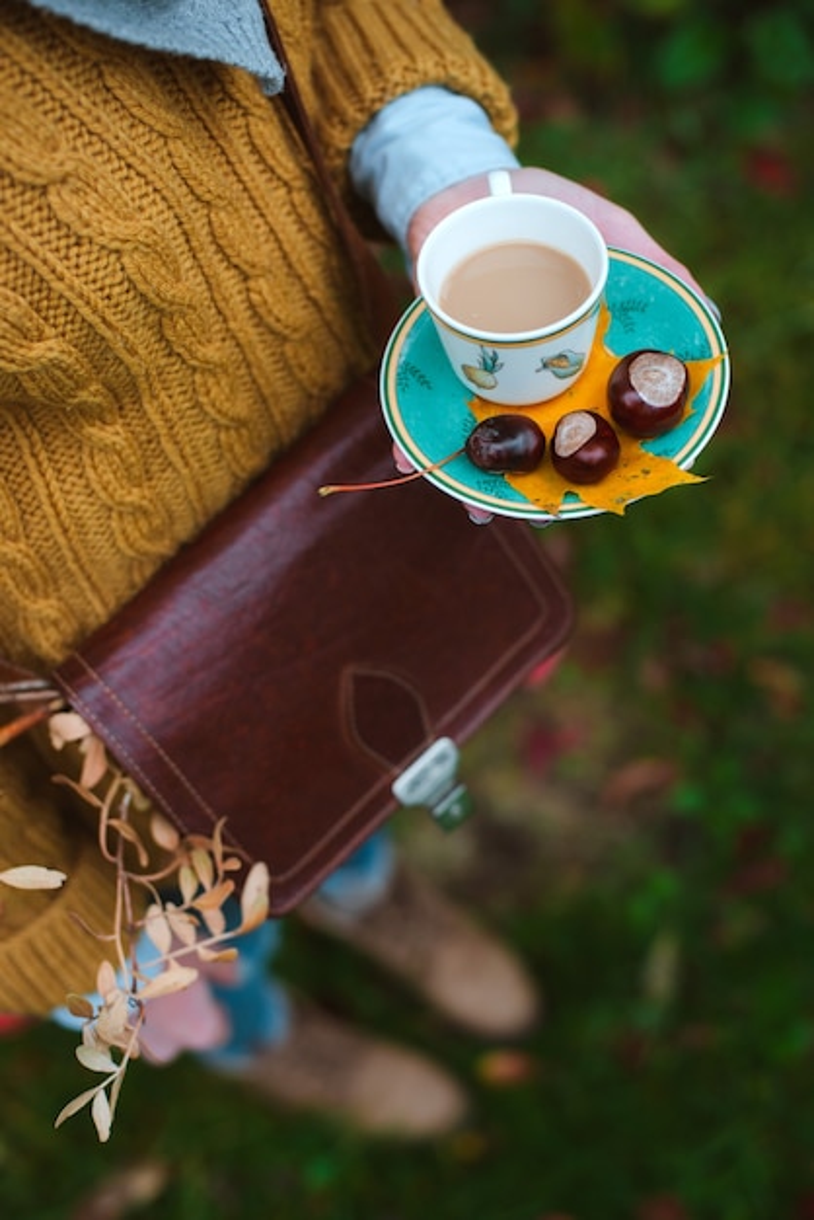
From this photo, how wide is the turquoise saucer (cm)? 16.5cm
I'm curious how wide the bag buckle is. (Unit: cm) 3.3cm
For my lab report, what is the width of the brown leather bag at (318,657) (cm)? 23.2cm
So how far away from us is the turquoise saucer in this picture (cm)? 89.1cm
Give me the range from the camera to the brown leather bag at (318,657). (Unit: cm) 93.3cm
